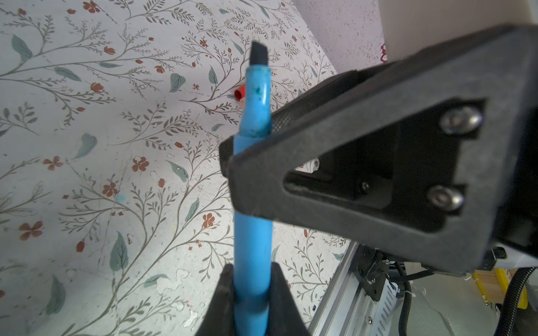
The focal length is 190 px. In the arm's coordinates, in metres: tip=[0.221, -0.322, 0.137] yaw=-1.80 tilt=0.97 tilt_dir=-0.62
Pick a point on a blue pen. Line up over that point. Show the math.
Blue pen: pixel (253, 296)
Going straight down, the gripper lands at: (189, 262)
Gap right in the picture: about -0.010 m (measured parallel to the ground, though from here the point appears right of the landing spot)
Gap up in the picture: about -0.004 m
Picture right, in the arm's axes = (cos(yaw), sin(yaw)) = (cos(-1.80), sin(-1.80)) = (-0.227, -0.974)
Picture up, in the arm's axes = (-sin(yaw), cos(yaw)) = (0.974, -0.227)
Move = gap right * picture right + gap up * picture up = -0.010 * (-0.227, -0.974) + (-0.004) * (0.974, -0.227) = (-0.002, 0.011) m
New position = tip + move = (0.221, -0.322) + (-0.002, 0.011) = (0.219, -0.311) m
Distance to move = sqrt((-0.002)^2 + 0.011^2) = 0.011 m
Lined up before moving (within 0.02 m)? 0.011 < 0.02, so yes
